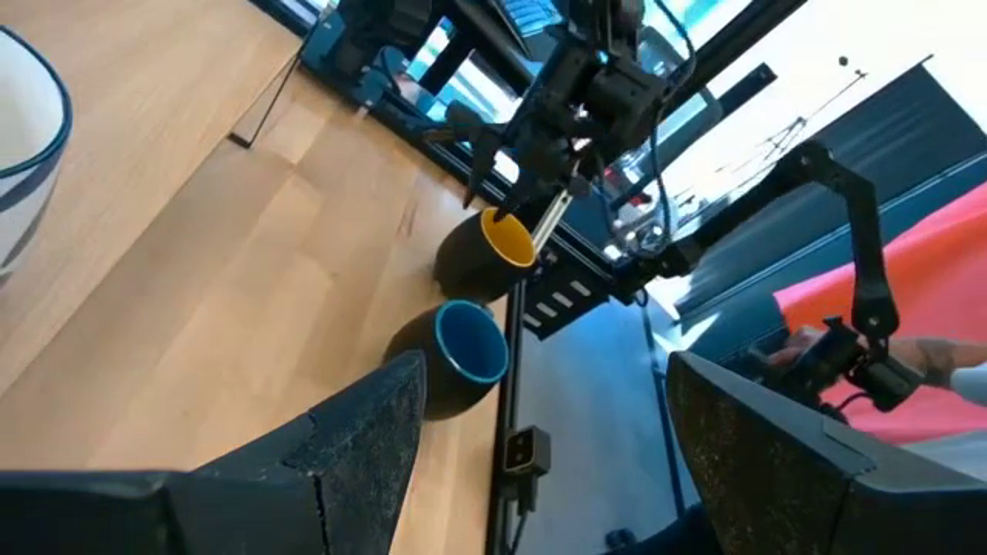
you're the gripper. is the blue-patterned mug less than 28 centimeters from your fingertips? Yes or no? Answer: yes
